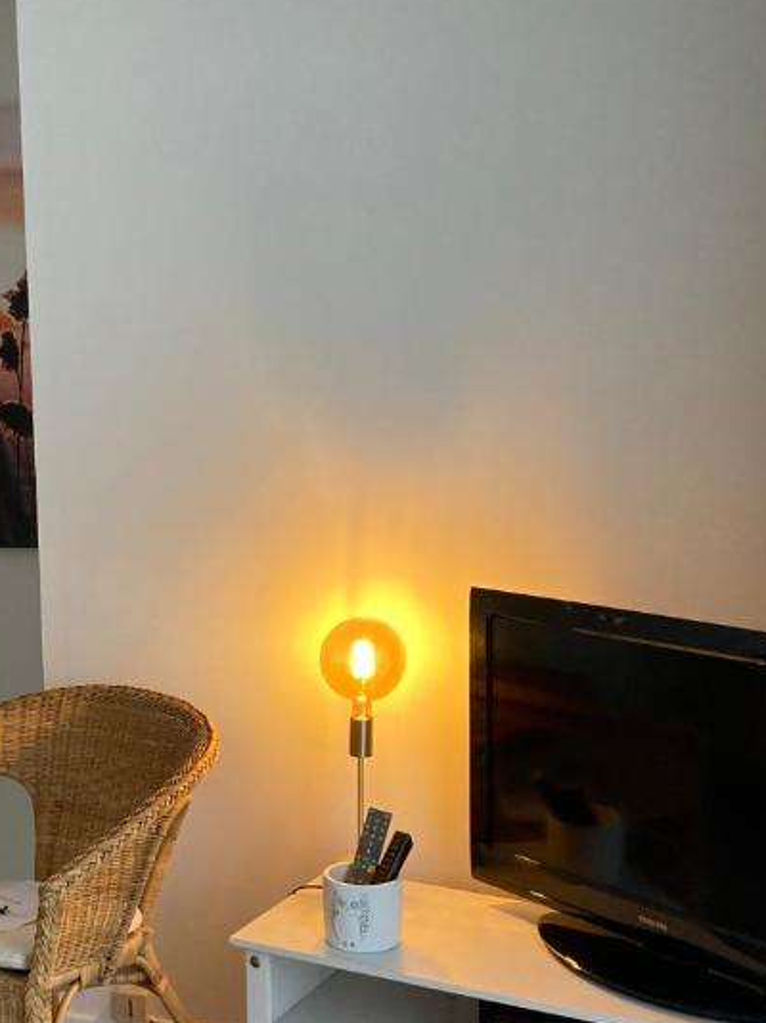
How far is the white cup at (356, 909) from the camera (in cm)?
278.7
